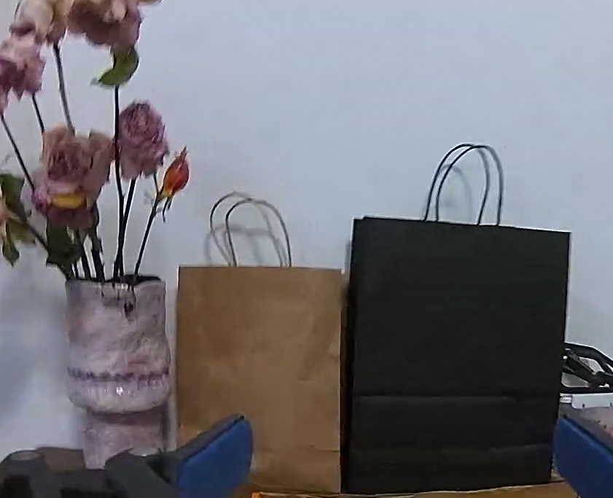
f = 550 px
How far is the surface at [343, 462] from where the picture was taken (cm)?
The camera is 61.2cm from the surface at [343, 462].
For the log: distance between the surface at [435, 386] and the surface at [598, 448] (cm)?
Looks like 50.2cm.
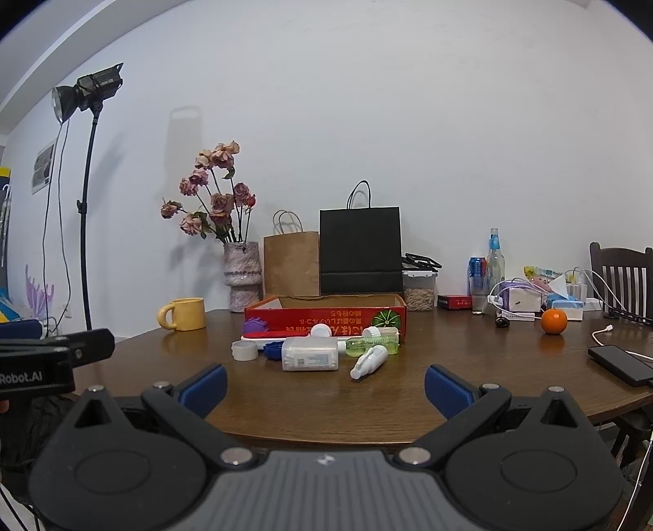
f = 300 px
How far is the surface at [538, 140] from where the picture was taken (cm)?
The camera is 86.3cm from the surface at [538, 140].
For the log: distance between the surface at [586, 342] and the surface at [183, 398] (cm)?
Looks like 68.6cm.
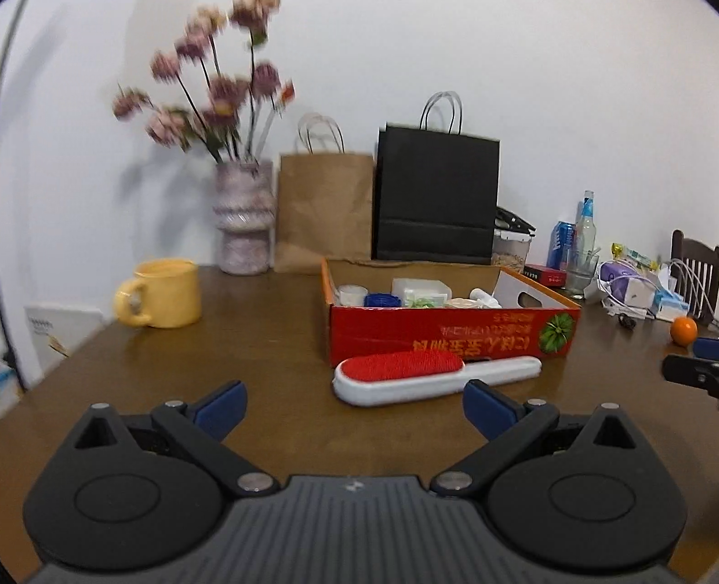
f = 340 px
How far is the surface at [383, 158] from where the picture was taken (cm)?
The camera is 64.6cm from the surface at [383, 158].
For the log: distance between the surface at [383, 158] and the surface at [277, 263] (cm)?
Looks like 31.7cm.
